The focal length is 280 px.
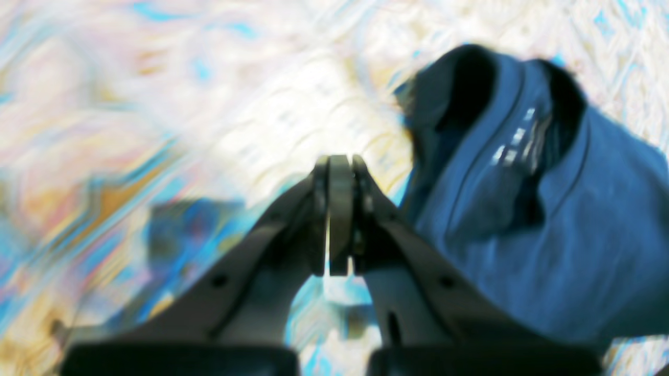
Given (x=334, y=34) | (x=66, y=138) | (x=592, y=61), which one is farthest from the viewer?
(x=592, y=61)

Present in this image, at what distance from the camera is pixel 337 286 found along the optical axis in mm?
163

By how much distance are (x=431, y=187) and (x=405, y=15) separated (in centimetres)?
10.7

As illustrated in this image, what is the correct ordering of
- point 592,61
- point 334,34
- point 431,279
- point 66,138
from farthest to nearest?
point 592,61 > point 334,34 > point 66,138 > point 431,279

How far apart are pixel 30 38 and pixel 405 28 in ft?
0.604

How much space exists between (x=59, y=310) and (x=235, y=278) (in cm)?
12.0

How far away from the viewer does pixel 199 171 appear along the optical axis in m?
0.139

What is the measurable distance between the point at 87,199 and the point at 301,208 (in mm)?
106

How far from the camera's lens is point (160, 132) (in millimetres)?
133

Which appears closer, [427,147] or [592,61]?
[427,147]

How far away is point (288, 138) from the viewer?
152mm

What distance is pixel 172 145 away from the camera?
135 millimetres

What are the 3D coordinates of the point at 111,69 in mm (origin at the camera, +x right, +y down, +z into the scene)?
(-103, -55, 127)

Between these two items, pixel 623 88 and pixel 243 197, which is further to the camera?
pixel 623 88

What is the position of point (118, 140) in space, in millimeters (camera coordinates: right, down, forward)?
(-101, -23, 128)

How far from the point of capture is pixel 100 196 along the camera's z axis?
0.127 m

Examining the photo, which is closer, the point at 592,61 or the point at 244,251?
the point at 244,251

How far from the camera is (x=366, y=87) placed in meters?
0.166

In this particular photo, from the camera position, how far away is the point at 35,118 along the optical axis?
118 millimetres

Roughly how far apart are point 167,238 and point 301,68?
0.361ft

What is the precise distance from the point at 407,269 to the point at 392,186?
10.4 cm

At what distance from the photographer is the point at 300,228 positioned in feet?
0.289

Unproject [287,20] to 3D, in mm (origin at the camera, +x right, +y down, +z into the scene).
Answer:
(-28, -91, 151)
